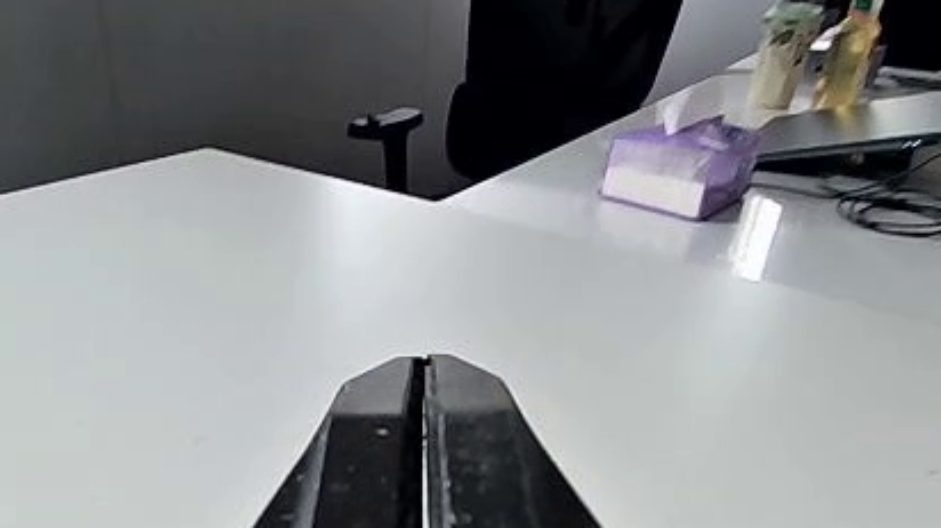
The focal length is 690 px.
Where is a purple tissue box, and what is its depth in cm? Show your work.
Pixel: (688, 172)
Endpoints: (613, 146), (748, 180)
Size in pixels = sqrt((748 - 613)**2 + (180 - 146)**2) = 139 px
Actual size ~ 12.4 cm
Depth = focal length * actual size / size in pixels = 690 * 12.4 / 139 = 61.6 cm
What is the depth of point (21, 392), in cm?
32.1
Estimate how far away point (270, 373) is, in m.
0.345
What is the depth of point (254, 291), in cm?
42.5
